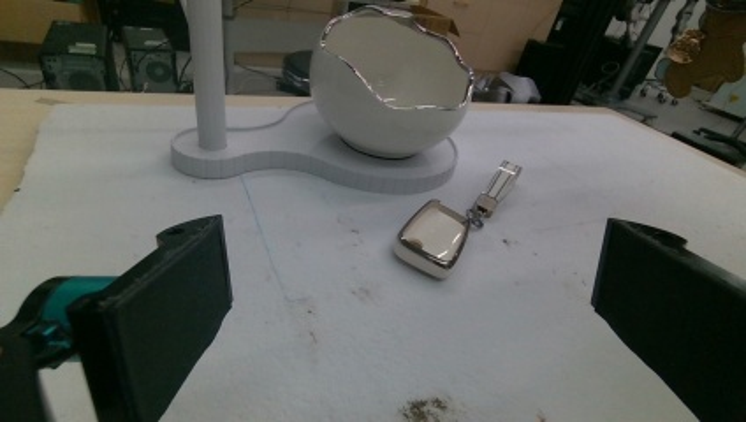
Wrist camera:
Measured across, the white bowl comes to 124 mm.
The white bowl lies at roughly 367 mm from the camera.
